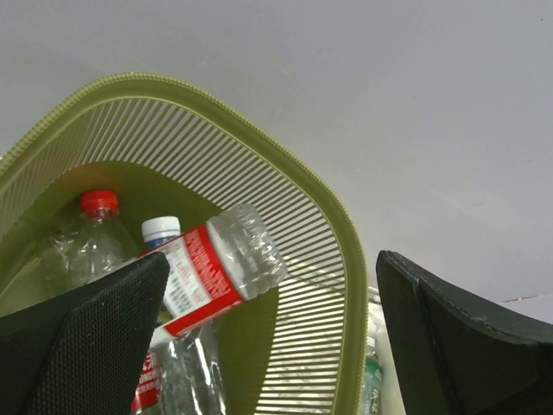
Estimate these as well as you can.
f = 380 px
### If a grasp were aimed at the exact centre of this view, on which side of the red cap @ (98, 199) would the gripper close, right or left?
Right.

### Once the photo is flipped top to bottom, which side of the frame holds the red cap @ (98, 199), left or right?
Left.

